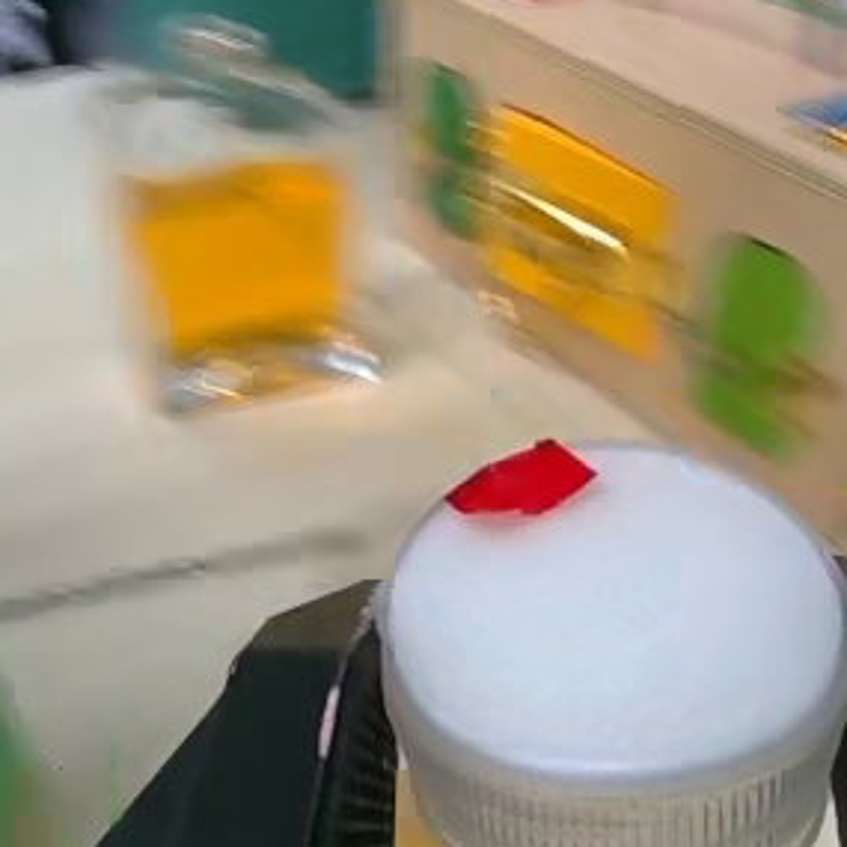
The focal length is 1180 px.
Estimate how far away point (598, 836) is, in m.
0.077
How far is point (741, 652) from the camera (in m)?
0.079
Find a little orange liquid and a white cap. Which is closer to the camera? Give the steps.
Little orange liquid: pixel (283, 280), depth ≈ 46.3 cm
White cap: pixel (619, 667), depth ≈ 7.8 cm
Comparison: 7.8 < 46.3
Answer: white cap
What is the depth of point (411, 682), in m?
0.081
